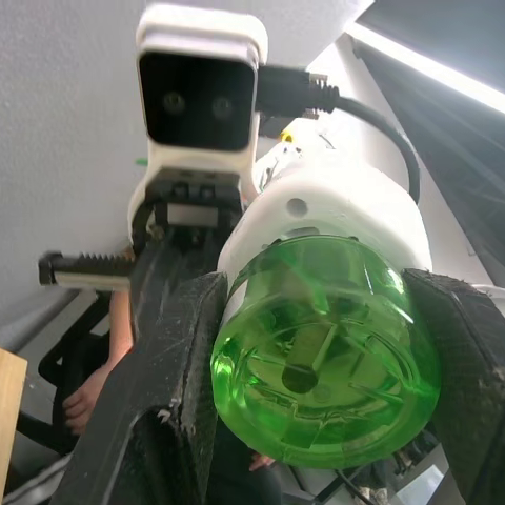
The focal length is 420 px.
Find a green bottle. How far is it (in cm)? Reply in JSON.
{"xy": [324, 364], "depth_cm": 8.0}
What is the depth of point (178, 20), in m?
0.135
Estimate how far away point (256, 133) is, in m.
0.160
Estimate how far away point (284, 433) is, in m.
0.086
